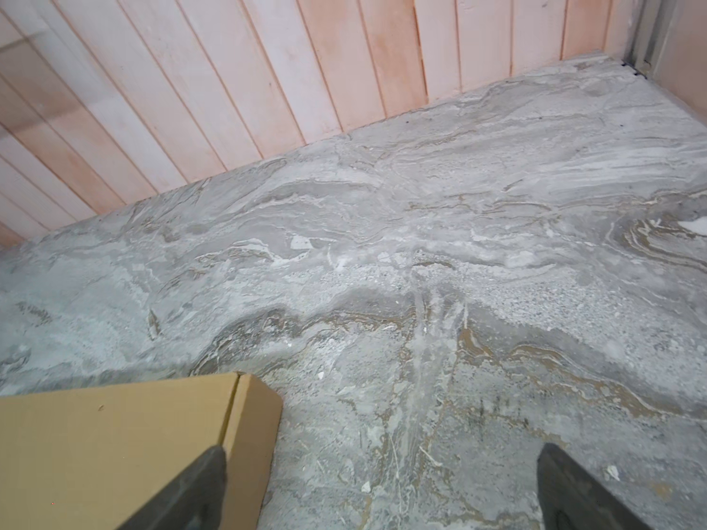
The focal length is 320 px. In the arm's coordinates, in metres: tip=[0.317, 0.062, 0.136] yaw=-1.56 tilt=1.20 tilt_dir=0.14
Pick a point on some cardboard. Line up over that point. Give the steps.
Cardboard: pixel (57, 461)
Where the gripper would land: (441, 517)
Offset right in the image ~ -0.258 m
Offset up in the image ~ 0.034 m
Image right, in the arm's axes = (cos(yaw), sin(yaw)) = (cos(-1.56), sin(-1.56)) = (0.011, -1.000)
Image up, in the arm's axes = (-sin(yaw), cos(yaw)) = (1.000, 0.011)
Move = offset right * image right + offset up * image up = -0.258 * (0.011, -1.000) + 0.034 * (1.000, 0.011) = (0.031, 0.258) m
Target = tip + move = (0.317, 0.062) + (0.031, 0.258) = (0.348, 0.320) m
Length of the move = sqrt(0.031**2 + 0.258**2) = 0.260 m
Already lined up (within 0.02 m)? 0.260 >= 0.02, so no
